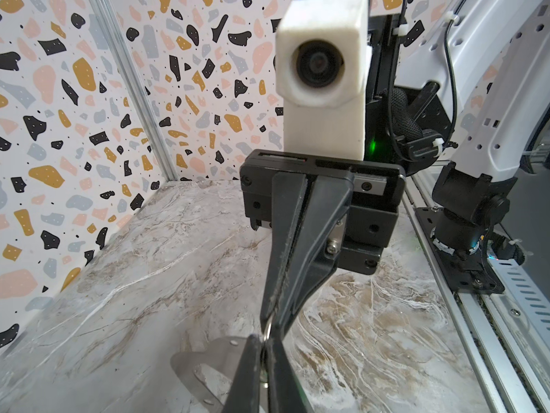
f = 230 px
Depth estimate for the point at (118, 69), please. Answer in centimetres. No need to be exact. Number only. 64
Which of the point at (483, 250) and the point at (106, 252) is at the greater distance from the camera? point at (106, 252)
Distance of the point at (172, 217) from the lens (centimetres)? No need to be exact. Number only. 62
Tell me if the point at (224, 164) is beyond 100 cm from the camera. no
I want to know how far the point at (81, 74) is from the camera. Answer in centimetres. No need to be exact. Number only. 54
